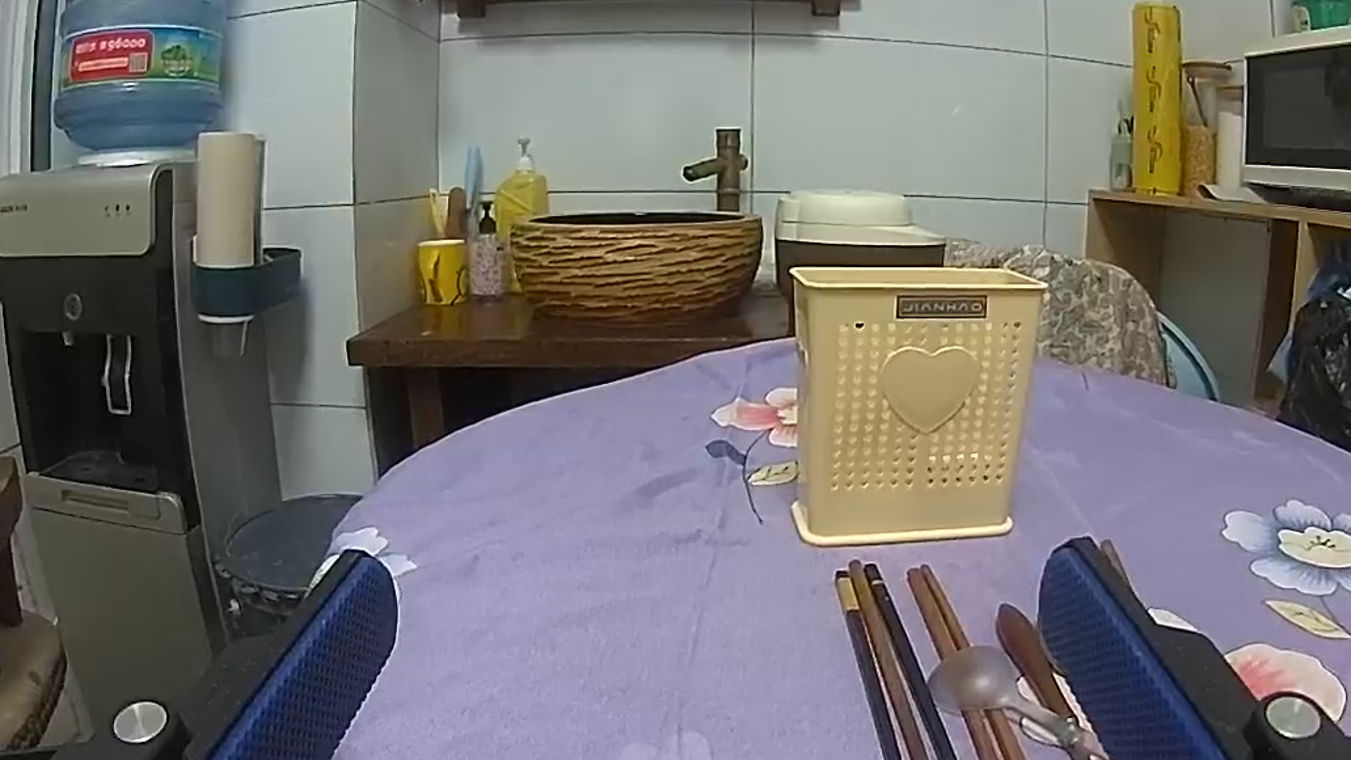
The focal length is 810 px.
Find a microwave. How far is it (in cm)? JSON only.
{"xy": [1338, 102], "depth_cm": 86.2}
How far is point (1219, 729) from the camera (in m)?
0.063
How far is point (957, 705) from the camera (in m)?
0.296
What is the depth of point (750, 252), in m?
1.159
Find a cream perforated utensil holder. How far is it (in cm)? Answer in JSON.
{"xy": [915, 368], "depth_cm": 43.3}
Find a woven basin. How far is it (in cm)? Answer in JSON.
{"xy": [617, 267], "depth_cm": 106.1}
